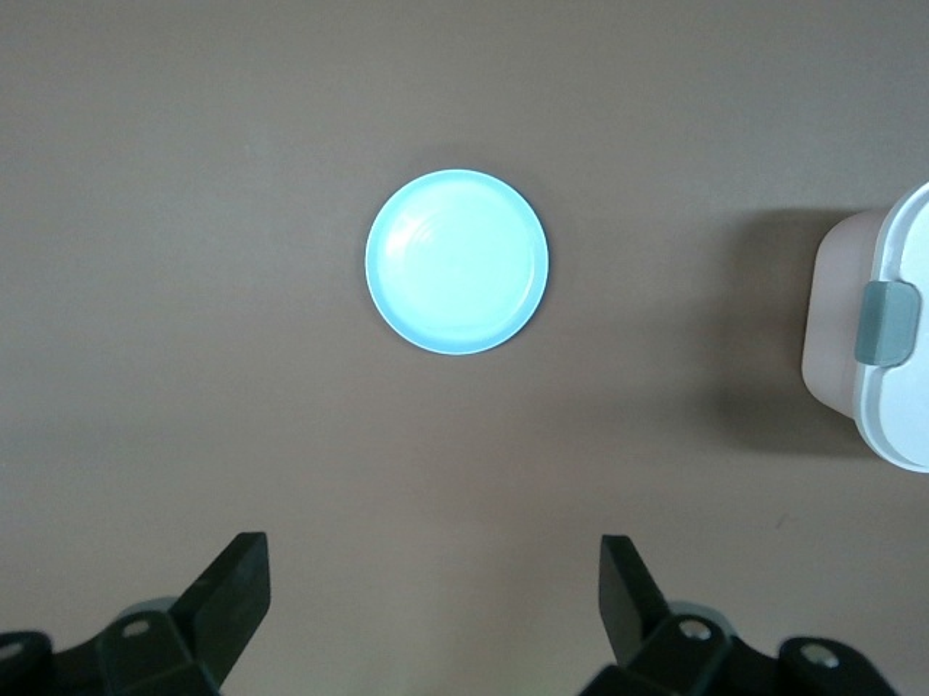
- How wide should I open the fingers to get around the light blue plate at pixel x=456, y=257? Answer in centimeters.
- ~18.4 cm
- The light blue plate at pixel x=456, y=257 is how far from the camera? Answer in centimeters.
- ~58.0 cm
